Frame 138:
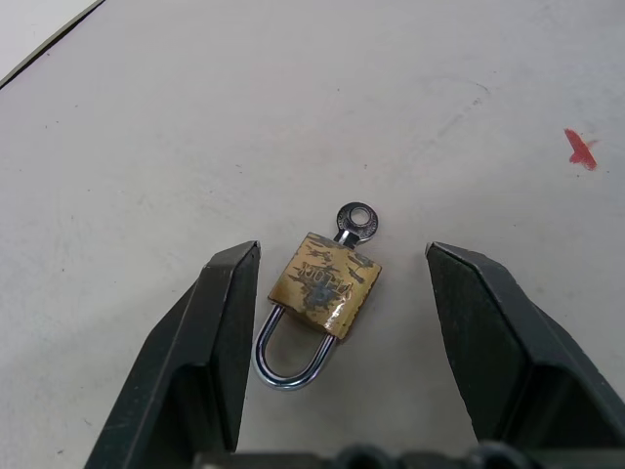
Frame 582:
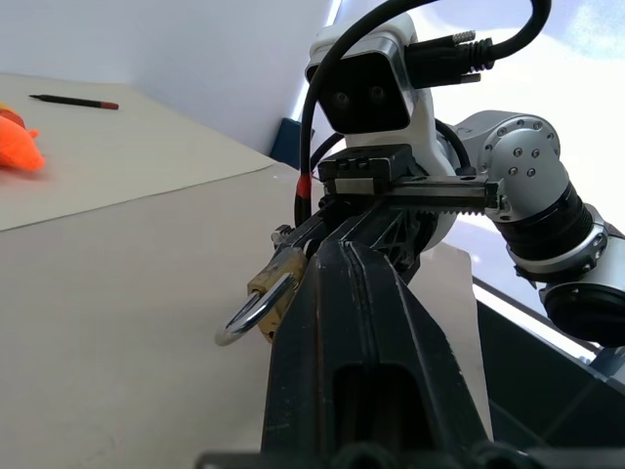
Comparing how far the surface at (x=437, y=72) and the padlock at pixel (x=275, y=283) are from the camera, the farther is the surface at (x=437, y=72).
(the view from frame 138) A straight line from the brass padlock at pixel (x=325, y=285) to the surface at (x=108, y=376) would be 6.9cm long.
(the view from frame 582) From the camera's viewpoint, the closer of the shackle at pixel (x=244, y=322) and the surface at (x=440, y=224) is the shackle at pixel (x=244, y=322).
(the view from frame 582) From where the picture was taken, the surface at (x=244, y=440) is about 20.5cm away.
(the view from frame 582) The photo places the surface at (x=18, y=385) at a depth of 18.5cm.
